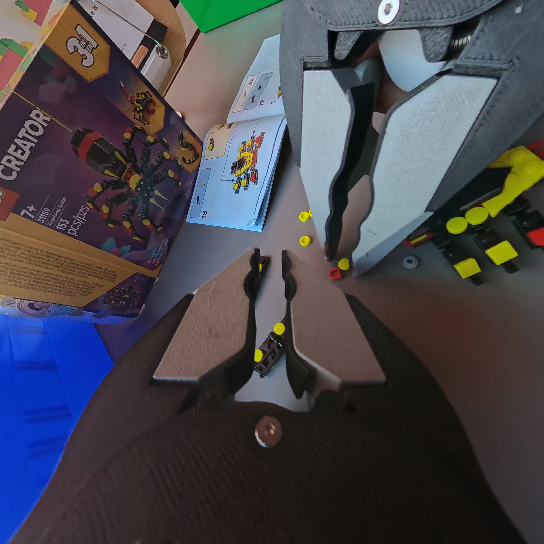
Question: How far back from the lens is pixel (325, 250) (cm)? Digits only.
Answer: 14.6

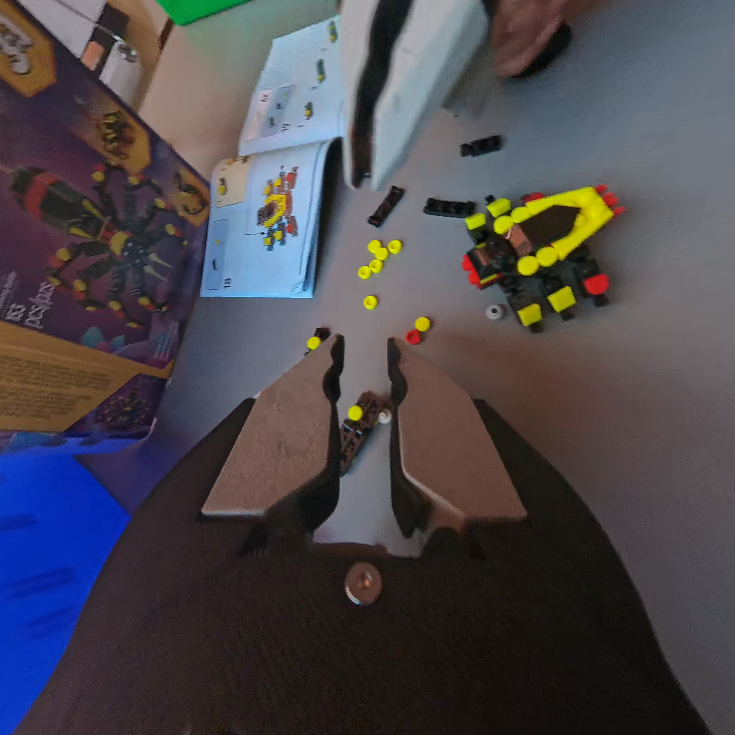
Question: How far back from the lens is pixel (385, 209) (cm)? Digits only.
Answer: 19.8

